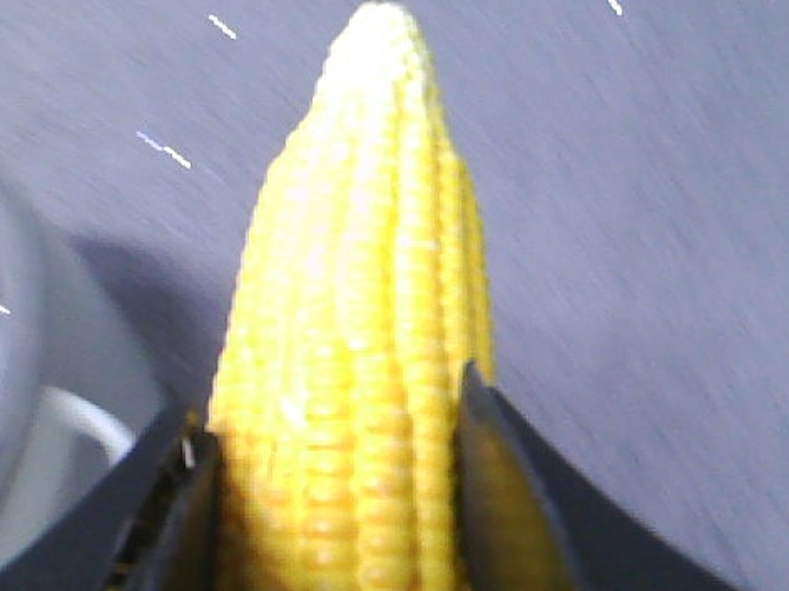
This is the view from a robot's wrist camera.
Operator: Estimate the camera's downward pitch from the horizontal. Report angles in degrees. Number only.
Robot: 57
